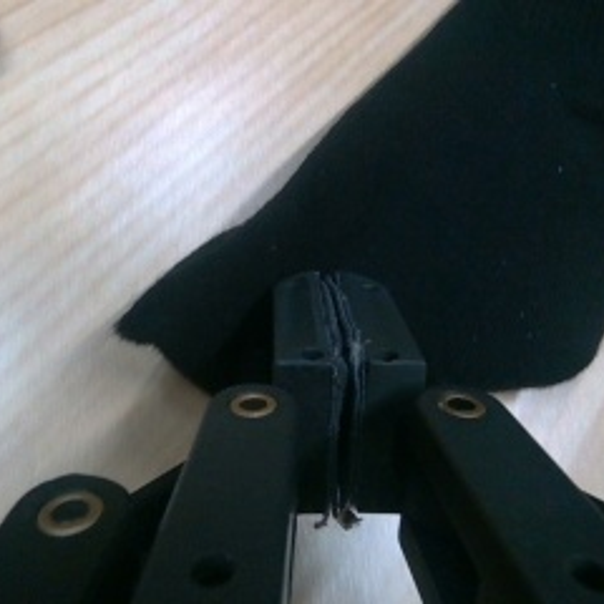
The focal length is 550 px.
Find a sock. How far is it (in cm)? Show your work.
Pixel: (492, 187)
Opposite edges: (355, 105), (589, 359)
Size in the image = sqrt((589 - 355)^2 + (359 - 105)^2) = 345 px
Real size: about 8.4 cm
Distance = focal length * real size / size in the image = 550 * 8.4 / 345 = 13.4 cm
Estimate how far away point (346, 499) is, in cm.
8.1
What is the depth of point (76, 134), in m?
0.124
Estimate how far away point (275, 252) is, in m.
0.105
